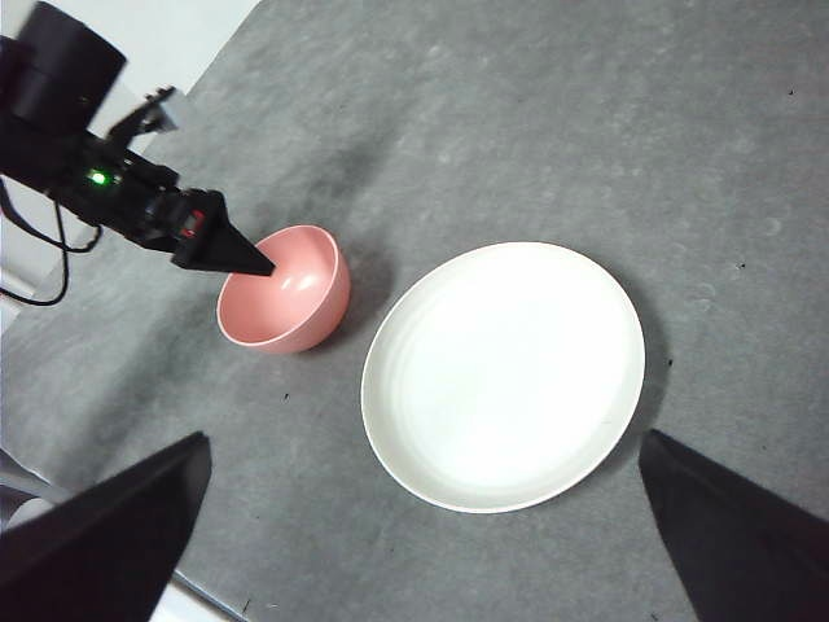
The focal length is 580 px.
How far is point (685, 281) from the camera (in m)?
0.401
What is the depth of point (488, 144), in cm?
55.8
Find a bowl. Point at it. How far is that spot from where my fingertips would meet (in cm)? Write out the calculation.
Where the fingertips would meet: at (429, 449), depth ≈ 12.3 cm
Bowl: at (292, 292), depth ≈ 54.3 cm
Forward = object depth - fingertip depth = 54.3 - 12.3 = 42.0 cm
Right of the fingertips ≈ -12.5 cm
Down from the fingertips ≈ -4.6 cm
Straight-line distance = √(forward² + right² + down²) = √(42.0² + (-12.5)² + (-4.6)²) = 44.1 cm
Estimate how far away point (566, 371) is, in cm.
39.4
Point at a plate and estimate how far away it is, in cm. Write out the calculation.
Location: (505, 376)
Edge pixels: (363, 377), (644, 377)
Span in pixels = 644 - 363 = 281 px
Actual span ≈ 19.8 cm
Distance = focal length × actual span / span in pixels = 580 × 19.8 / 281 = 40.9 cm
